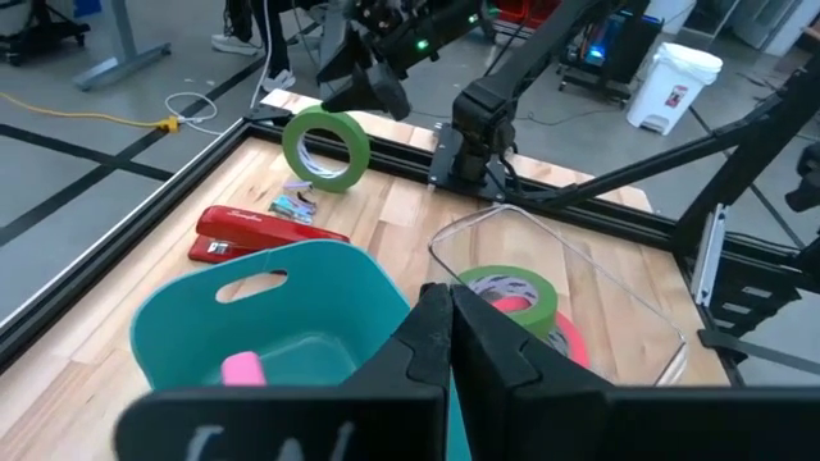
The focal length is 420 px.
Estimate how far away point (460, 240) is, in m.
0.596
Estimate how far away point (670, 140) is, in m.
3.405
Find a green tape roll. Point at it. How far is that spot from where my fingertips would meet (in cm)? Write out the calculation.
Where the fingertips would meet: at (452, 307), depth ≈ 11.0 cm
Green tape roll: at (335, 181), depth ≈ 59.9 cm
Ahead = object depth - fingertip depth = 59.9 - 11.0 = 48.9 cm
Right of the fingertips ≈ -12.3 cm
Down from the fingertips ≈ -9.6 cm
Distance = √(ahead² + right² + down²) = √(48.9² + (-12.3)² + (-9.6)²) = 51.3 cm
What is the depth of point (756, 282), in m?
0.679
